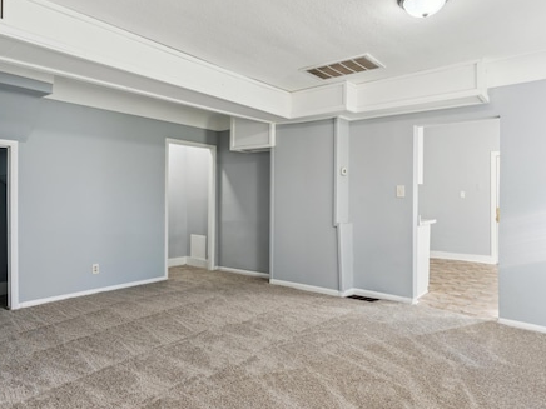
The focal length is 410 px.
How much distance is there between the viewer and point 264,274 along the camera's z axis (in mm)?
6135

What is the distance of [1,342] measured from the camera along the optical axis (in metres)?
3.42

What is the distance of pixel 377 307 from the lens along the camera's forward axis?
445 cm

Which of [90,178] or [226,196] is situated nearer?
[90,178]

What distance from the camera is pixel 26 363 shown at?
2.99 m

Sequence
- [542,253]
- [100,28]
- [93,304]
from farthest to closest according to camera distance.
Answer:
[93,304], [542,253], [100,28]

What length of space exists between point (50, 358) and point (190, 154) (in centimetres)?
467

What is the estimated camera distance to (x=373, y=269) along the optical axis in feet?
16.2

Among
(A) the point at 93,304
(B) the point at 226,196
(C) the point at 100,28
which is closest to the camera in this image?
(C) the point at 100,28

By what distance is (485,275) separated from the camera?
6184 mm

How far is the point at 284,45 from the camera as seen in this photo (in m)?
3.48

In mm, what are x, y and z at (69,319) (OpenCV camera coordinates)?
(-1962, 1113, 4004)

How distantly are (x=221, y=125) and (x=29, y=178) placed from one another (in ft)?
9.48

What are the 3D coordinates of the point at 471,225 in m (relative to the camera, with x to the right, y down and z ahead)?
(3.79, 0.41, 7.61)

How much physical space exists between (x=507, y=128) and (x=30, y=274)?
5150 mm

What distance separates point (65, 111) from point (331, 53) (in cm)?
316

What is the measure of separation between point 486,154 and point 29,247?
24.3ft

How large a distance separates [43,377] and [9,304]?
2.01 m

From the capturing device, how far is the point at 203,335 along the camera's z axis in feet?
11.7

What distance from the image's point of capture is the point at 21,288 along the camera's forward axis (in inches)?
174

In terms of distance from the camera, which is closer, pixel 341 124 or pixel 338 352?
pixel 338 352

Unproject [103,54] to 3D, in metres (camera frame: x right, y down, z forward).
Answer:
(-1.27, -1.13, 3.09)

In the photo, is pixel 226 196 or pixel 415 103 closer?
pixel 415 103
